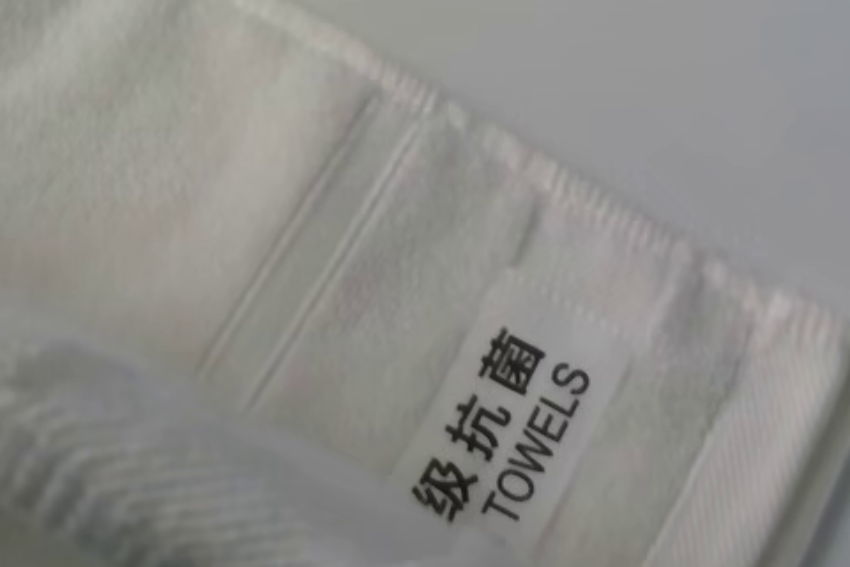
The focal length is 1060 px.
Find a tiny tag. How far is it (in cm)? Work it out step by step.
Position in the image: (493, 454)
Edge pixels: (456, 524), (571, 307)
Size in pixels = √((571 − 456)² + (524 − 307)²) = 246 px
Actual size ≈ 4.9 cm
Depth = focal length × actual size ÷ size in pixels = 1060 × 4.9 ÷ 246 = 21.1 cm
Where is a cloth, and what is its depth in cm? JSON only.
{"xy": [195, 175], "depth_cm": 21.3}
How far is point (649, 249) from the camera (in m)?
0.21
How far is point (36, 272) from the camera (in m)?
0.21
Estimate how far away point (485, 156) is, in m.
0.22
